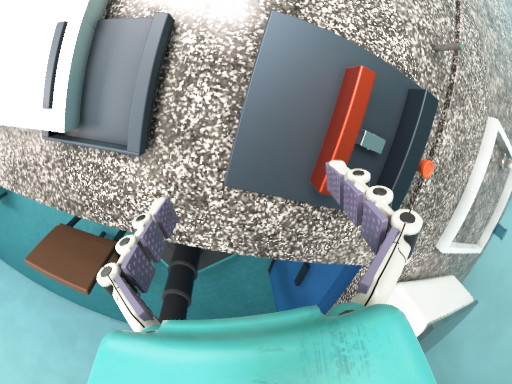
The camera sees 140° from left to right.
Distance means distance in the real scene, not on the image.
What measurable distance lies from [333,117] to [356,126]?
43 millimetres

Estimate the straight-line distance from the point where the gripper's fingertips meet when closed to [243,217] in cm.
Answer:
24.6

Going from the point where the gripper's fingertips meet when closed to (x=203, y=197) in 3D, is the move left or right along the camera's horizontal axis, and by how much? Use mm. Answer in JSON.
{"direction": "left", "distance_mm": 87}

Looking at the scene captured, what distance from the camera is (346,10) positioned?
242 millimetres

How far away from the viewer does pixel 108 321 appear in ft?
6.170

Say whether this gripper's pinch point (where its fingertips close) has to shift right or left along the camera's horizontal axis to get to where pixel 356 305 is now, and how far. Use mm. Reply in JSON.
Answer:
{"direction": "right", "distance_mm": 35}

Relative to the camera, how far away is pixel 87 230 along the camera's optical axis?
1380 millimetres

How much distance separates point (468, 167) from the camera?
41.7 centimetres

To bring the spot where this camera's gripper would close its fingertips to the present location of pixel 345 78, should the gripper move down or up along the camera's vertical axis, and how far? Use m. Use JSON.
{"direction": "up", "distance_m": 0.172}

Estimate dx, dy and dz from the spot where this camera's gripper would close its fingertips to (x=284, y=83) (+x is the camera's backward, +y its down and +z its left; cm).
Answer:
(-12.4, -15.8, -4.7)

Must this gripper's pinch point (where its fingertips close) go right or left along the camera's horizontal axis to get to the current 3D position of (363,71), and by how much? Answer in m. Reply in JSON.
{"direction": "right", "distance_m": 0.154}

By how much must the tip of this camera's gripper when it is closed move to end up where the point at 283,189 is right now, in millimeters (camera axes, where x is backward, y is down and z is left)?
(-195, -5, -52)

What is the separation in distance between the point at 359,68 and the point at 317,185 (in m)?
0.185

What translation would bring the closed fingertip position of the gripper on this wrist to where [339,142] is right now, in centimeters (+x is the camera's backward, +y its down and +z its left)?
(-12.0, -6.9, -12.2)

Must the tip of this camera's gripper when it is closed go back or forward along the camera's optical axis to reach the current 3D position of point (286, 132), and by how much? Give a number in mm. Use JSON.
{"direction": "forward", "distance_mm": 156}

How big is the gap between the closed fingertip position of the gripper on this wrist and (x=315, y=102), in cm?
21.7

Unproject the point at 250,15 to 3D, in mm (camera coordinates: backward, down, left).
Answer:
(-244, -273, 9)

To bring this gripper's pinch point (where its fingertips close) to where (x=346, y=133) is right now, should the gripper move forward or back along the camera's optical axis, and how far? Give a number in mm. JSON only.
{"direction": "forward", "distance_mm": 115}

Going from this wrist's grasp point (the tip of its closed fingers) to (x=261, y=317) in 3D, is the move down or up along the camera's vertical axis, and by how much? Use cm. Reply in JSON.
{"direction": "down", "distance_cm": 3.1}

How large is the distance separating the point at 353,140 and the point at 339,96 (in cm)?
7.4
